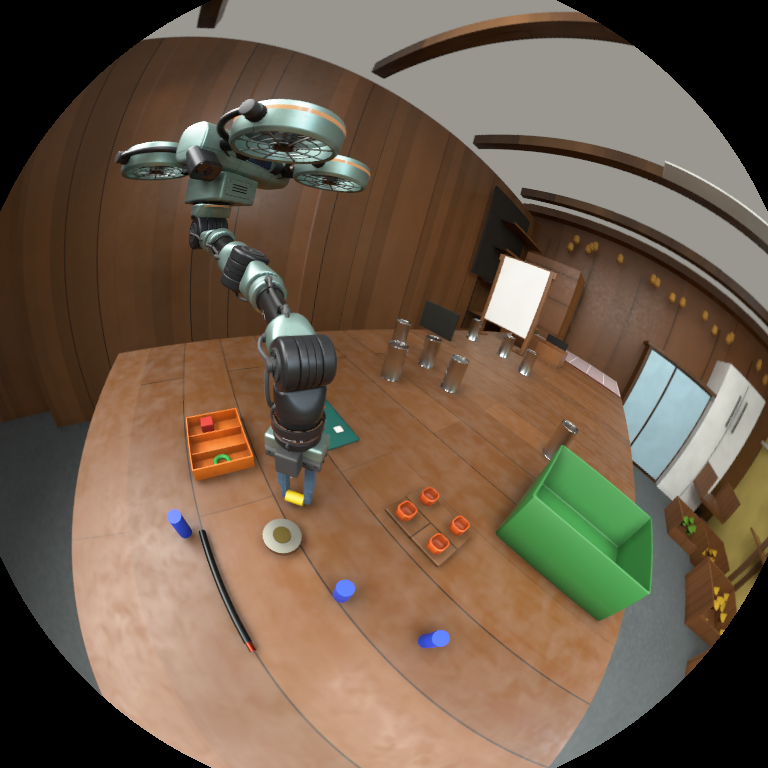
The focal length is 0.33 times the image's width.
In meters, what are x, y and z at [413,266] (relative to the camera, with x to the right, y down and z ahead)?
(0.296, -1.177, 2.345)

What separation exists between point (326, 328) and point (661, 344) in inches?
189.59

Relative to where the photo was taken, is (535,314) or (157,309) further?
(535,314)

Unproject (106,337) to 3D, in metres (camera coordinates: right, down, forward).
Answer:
(-1.846, -0.309, 0.931)

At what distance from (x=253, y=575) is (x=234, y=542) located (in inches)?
2.38

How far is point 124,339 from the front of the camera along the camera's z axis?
1.043 metres

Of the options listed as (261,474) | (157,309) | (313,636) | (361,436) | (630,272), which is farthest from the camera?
(630,272)

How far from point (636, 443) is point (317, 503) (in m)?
4.335

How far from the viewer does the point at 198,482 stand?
0.340 m

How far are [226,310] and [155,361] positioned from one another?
1093 mm

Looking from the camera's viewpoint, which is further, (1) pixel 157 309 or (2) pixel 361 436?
(1) pixel 157 309

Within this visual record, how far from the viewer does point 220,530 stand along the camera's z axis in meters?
0.287

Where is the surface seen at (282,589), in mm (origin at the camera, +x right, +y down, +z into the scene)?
(-139, 281, 246)

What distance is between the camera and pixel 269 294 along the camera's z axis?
32.4cm

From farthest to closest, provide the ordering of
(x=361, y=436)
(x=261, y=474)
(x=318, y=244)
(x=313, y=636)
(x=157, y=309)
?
(x=318, y=244), (x=157, y=309), (x=361, y=436), (x=261, y=474), (x=313, y=636)

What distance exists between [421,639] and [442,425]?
53.8 centimetres

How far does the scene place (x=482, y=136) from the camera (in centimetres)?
174.6

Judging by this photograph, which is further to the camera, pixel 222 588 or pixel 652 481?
pixel 652 481

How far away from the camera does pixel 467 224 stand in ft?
8.019

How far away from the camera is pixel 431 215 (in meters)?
2.101

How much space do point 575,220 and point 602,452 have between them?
4.196 meters

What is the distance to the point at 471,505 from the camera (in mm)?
459

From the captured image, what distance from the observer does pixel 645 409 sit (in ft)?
7.242
